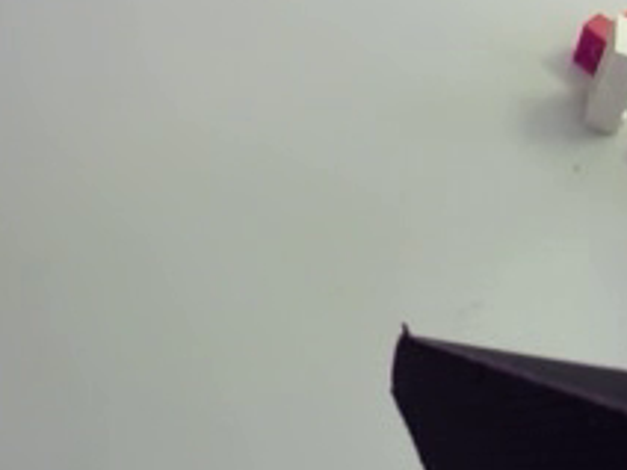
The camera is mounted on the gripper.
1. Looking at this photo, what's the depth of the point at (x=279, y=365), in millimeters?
Looks like 314 millimeters.
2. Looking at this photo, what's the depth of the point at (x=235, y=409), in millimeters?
Looks like 304 millimeters.
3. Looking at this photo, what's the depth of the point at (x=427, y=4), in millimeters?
Looks like 428 millimeters.
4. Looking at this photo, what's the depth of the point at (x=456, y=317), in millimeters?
Looks like 323 millimeters.
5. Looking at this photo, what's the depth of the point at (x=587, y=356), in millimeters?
Looks like 311 millimeters.
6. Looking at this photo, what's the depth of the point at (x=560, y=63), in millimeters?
Looks like 401 millimeters.
